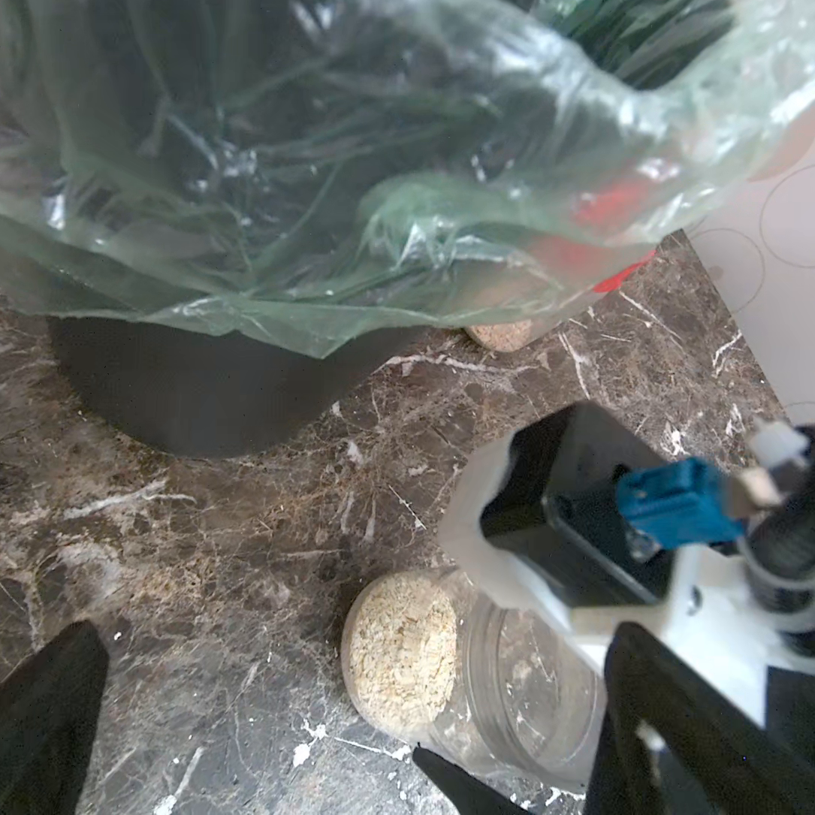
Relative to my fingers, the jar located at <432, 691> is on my right.
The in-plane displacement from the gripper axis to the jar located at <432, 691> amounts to 4.1 centimeters right and 17.7 centimeters down.
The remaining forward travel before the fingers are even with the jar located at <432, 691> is 10.3 centimeters.
